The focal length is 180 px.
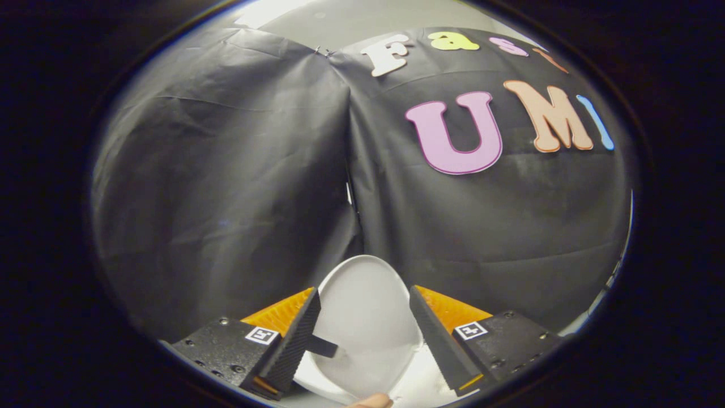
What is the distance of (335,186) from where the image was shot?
0.556 meters

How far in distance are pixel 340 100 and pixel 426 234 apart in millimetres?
662

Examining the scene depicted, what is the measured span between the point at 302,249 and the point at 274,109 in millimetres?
503

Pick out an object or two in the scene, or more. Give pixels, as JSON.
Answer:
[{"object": "white toilet lid", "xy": [365, 309]}]

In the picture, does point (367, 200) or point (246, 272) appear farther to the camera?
point (367, 200)

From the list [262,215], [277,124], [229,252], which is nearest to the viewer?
[229,252]

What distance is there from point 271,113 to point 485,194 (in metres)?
0.716

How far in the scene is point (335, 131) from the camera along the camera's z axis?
56.3 centimetres

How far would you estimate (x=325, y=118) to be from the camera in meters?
0.544

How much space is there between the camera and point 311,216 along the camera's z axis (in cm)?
46.8

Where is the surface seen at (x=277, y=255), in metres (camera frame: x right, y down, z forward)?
(-0.207, 0.126, 0.369)

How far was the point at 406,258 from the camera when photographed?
593mm

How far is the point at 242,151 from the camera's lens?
36.1 centimetres

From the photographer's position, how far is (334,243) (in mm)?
512

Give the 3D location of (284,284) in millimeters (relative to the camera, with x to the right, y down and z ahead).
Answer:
(-196, 208, 363)

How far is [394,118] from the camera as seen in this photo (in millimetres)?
590

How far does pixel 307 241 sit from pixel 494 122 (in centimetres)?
69.9

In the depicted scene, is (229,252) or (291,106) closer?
(229,252)
